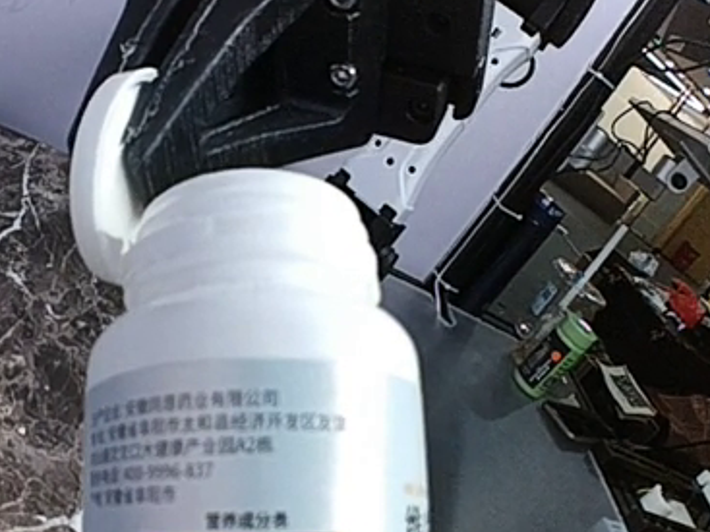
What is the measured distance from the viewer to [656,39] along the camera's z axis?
2.496 ft

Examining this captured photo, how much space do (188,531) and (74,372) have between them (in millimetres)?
385

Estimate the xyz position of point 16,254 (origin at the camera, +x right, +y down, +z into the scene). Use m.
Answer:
(-0.259, -0.012, 0.465)

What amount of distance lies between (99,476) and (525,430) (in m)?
0.73

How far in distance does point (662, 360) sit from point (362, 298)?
3725 mm

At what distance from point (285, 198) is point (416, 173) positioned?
441 millimetres

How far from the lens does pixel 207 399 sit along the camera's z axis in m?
0.07

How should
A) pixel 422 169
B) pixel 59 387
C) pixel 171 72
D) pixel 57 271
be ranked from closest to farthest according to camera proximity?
pixel 171 72 < pixel 59 387 < pixel 57 271 < pixel 422 169

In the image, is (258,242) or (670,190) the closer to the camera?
(258,242)

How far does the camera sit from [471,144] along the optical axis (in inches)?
30.96

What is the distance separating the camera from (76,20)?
2.043 feet

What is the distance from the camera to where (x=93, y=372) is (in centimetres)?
8.4

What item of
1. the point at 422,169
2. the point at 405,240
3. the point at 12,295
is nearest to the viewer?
the point at 12,295

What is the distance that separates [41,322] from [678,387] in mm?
3729

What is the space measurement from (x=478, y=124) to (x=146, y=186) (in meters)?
0.71

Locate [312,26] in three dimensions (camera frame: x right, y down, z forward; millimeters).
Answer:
(-8, -54, 144)

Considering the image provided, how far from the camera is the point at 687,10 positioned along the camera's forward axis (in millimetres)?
729

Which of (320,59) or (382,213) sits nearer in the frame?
(320,59)

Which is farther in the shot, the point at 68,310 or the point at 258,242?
the point at 68,310

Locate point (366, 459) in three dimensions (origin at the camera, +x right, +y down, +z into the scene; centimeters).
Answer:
(0.2, 2.2, 7.5)

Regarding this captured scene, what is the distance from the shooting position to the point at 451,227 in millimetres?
844

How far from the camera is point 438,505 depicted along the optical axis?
1.743 feet

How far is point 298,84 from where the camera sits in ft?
0.50
